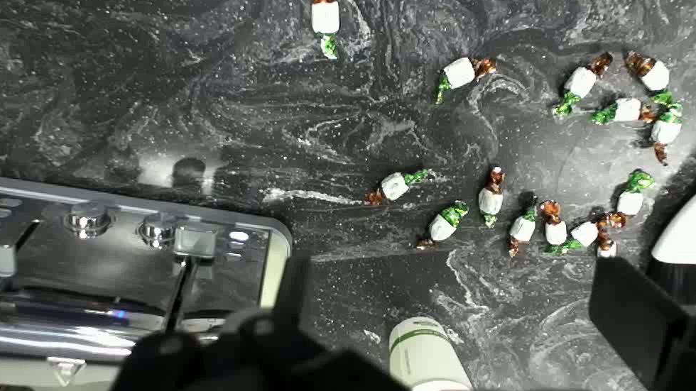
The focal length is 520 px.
how far the spot at 239,235 from the grey lever at 195,243
Tell me briefly.
Answer:
~4.4 cm
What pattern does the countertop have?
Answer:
It is dark with pale, marble-like swirls and specks.
For this photo, is pixel 576,311 or the grey lever at 195,243 closer to the camera? Tell me briefly.
Answer:
The grey lever at 195,243 is closer to the camera.
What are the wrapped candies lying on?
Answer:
The dark countertop.
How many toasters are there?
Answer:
Just one.
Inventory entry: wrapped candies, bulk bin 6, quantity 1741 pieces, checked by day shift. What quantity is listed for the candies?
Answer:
The entry lists 1741 pieces.
